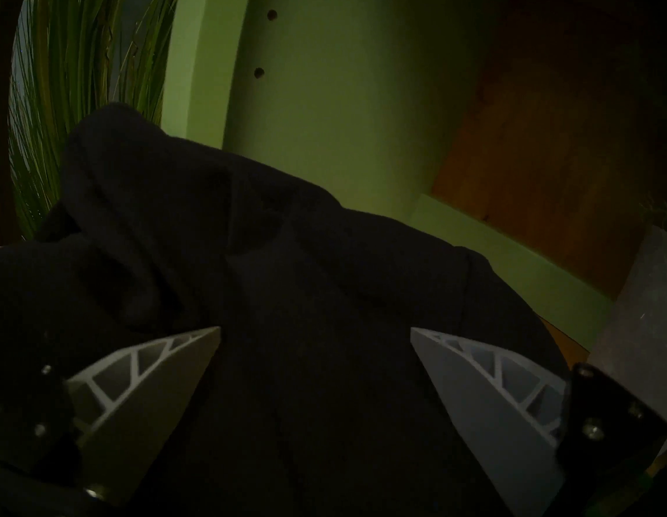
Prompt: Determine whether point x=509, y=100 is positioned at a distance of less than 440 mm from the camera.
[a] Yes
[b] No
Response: [a]

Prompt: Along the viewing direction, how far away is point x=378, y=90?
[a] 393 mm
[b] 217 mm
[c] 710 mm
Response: [b]

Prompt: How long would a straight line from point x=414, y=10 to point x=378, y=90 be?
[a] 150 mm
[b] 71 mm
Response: [b]

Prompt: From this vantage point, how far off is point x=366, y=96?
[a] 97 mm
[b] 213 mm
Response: [b]

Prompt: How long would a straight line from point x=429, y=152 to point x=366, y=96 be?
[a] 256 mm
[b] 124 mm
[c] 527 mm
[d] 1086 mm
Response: [b]

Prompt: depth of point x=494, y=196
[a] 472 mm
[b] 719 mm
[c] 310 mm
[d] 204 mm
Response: [c]

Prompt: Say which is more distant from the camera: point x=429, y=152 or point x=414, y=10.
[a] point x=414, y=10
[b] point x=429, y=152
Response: [b]

